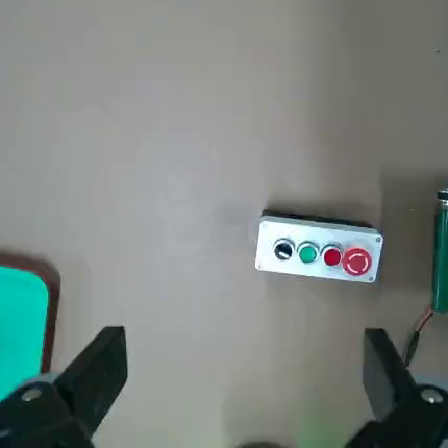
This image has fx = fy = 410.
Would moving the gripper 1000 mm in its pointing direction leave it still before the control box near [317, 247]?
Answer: no
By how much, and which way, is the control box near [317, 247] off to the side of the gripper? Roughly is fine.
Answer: right by 67 mm
